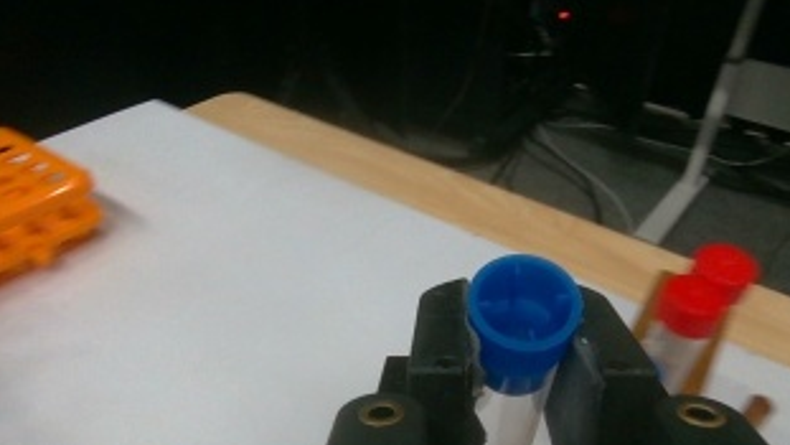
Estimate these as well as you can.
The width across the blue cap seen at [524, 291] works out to 1.7 centimeters.
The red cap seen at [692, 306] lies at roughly 17.1 centimeters from the camera.
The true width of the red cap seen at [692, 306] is 1.8 centimeters.
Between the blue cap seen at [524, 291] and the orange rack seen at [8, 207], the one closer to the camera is the blue cap.
